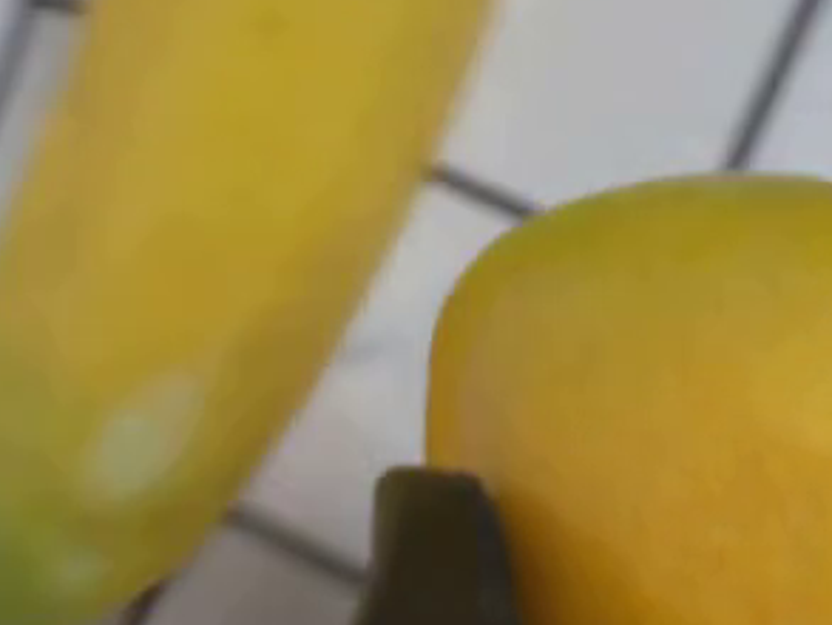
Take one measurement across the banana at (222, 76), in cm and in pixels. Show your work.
Physical size ≈ 3.7 cm
Opposite edges: (85, 40), (436, 134)
Size in the image = √((436 − 85)² + (134 − 40)²) = 363 px
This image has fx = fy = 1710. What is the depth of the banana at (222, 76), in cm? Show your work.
Depth = focal length × physical size / size in the image = 1710 × 3.7 / 363 = 17.4 cm
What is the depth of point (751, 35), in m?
0.187
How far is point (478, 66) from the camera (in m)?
0.194
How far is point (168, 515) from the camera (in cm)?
18.0
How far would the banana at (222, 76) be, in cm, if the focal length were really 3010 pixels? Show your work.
Depth = focal length × physical size / size in the image = 3010 × 3.7 / 363 = 30.7 cm
